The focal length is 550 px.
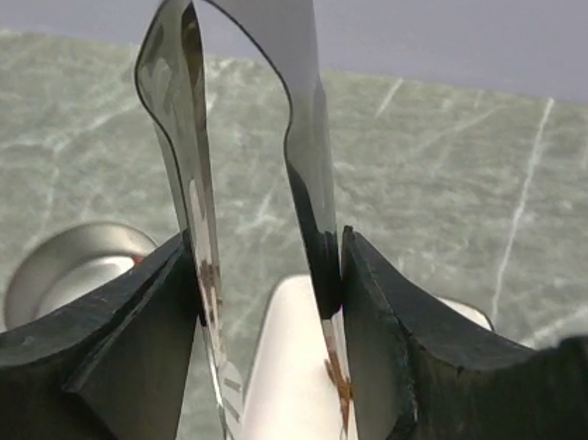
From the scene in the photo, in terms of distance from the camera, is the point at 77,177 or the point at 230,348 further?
the point at 77,177

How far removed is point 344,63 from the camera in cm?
56.4

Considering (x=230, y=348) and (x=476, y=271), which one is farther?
(x=476, y=271)

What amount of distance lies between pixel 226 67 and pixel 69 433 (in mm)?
538

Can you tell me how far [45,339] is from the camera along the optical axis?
0.255ft

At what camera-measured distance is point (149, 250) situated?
398 millimetres

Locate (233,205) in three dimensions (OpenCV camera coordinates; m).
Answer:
(-0.051, -0.013, 0.470)

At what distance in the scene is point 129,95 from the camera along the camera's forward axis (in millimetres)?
544

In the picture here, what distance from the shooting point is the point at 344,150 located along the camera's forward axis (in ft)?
1.654

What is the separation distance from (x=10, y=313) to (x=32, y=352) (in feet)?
1.083

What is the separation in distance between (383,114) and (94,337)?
0.480m

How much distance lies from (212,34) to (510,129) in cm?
31.4

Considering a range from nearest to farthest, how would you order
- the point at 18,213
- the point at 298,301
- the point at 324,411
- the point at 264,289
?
the point at 324,411 → the point at 298,301 → the point at 264,289 → the point at 18,213

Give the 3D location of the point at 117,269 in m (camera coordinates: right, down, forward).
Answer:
(-0.134, 0.037, 0.419)

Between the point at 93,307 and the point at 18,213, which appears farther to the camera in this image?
the point at 18,213

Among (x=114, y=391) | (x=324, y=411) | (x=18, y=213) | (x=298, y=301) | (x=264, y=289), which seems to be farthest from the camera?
(x=18, y=213)

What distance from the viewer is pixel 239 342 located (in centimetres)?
40.3

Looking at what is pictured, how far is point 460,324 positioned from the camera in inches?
3.42

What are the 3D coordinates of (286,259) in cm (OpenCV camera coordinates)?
(-0.6, 3.1, 44.0)

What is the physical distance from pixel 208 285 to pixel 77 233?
0.914ft

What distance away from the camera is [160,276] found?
11.0 cm

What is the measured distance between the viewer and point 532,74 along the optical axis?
0.532m

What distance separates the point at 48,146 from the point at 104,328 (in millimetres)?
476
